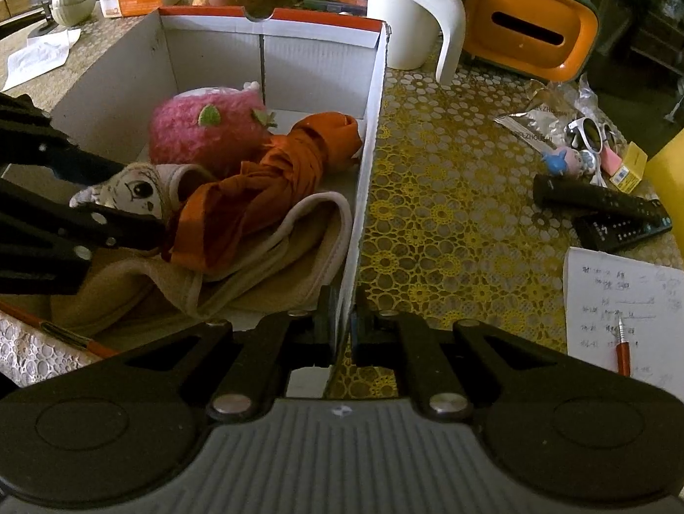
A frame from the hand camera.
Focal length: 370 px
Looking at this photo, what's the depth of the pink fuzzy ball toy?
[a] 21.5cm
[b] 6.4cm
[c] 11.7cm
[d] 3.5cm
a
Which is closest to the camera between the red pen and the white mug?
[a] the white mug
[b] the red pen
b
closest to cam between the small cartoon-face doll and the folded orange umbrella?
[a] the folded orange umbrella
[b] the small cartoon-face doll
b
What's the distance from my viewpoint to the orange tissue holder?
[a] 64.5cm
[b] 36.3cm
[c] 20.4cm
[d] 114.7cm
b
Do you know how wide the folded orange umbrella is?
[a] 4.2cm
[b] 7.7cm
a
